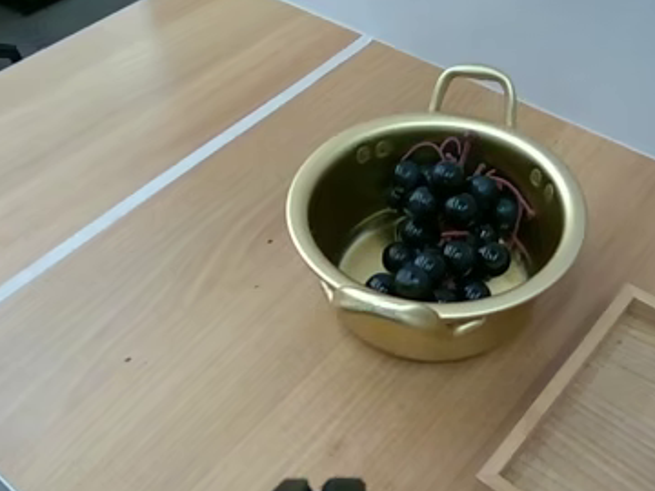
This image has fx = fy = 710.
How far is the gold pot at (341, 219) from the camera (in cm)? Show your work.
Physical span ≈ 15.8 cm
Opposite edges: (377, 120), (511, 335)
Apparent span = √((511 - 377)² + (335 - 120)²) = 253 px
Distance from the camera = focal length · physical span / apparent span = 710 · 15.8 / 253 = 44.3 cm
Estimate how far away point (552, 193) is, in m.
0.413
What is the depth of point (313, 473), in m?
0.369
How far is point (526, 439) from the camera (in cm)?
36.1
